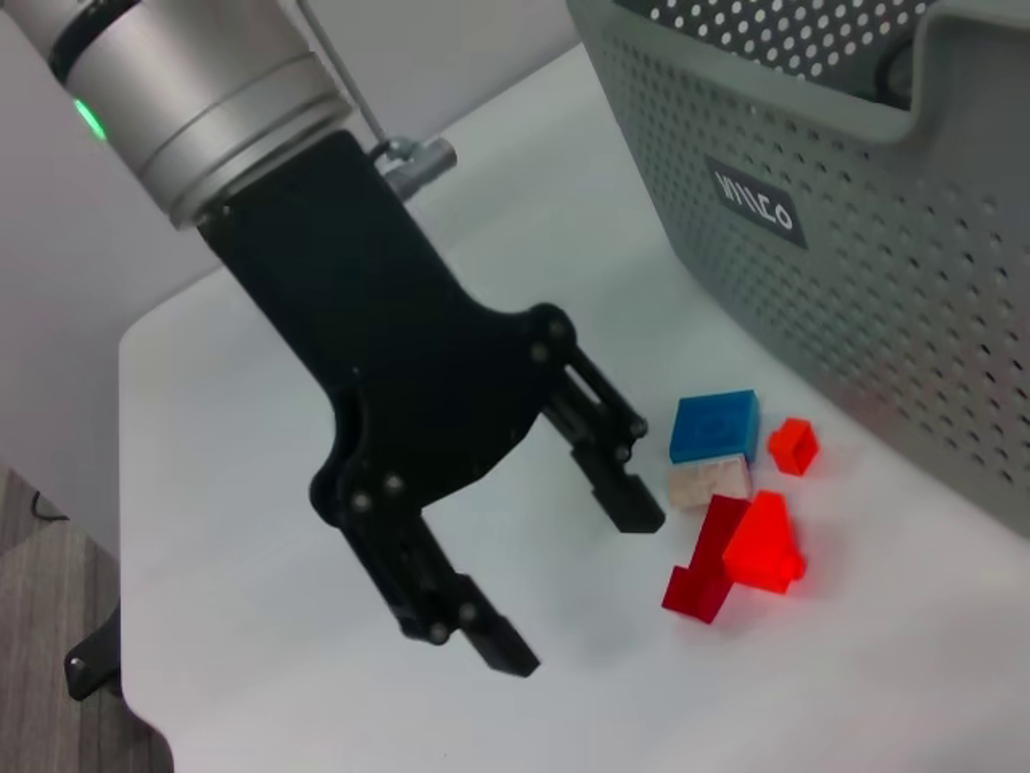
**Question:** Check whether the width of the blue block located at <716, 425> is under 7 cm.
**Answer:** Yes

**Question:** What's the depth to the blue block located at <716, 425>? Report lengths in centimetres.
**Answer:** 39.1 cm.

**Question:** Could you tell me whether the red block located at <792, 446> would fit into a gap 3.2 cm wide?
**Answer:** Yes

**Question:** How far is the red block located at <792, 446> from where the picture was taken? Report lengths in centimetres.
**Answer:** I'd say 35.9 cm.

